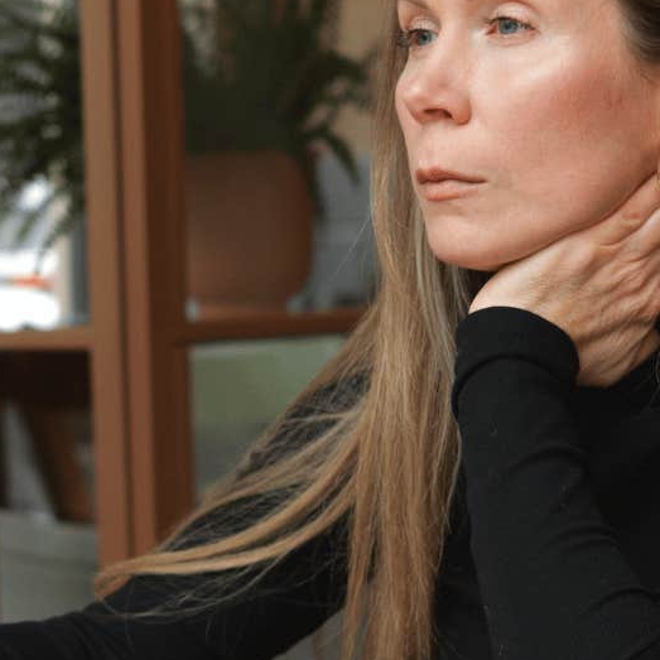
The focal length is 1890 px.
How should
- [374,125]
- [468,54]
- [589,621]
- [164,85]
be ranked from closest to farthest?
[589,621] → [468,54] → [374,125] → [164,85]

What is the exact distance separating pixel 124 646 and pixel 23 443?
1233mm

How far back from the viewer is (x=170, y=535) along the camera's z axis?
1.49m

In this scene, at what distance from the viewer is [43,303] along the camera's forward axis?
97.4 inches

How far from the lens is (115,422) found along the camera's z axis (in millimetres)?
2343

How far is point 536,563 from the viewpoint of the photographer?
1.09 metres

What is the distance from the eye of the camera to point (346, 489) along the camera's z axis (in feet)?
4.68

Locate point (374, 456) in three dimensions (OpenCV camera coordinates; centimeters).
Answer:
(3, 9, 140)

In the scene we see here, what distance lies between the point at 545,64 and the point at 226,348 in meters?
1.20

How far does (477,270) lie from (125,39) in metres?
1.02

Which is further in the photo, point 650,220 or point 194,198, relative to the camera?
point 194,198

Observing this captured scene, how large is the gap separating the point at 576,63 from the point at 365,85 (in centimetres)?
130

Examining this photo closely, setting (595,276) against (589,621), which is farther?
(595,276)

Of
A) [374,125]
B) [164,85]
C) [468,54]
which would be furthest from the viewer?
[164,85]

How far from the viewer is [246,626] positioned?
1.44 metres

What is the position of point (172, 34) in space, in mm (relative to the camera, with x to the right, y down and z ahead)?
(-195, -365, 2343)

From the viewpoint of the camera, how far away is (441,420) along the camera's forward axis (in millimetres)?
1390

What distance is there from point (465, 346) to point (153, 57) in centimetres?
118

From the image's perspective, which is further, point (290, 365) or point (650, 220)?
point (290, 365)

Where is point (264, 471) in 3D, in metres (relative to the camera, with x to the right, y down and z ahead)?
(-0.05, 0.11, 1.49)

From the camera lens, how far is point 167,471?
2325 mm

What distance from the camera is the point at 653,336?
1.32 m

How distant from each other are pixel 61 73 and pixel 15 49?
119 millimetres
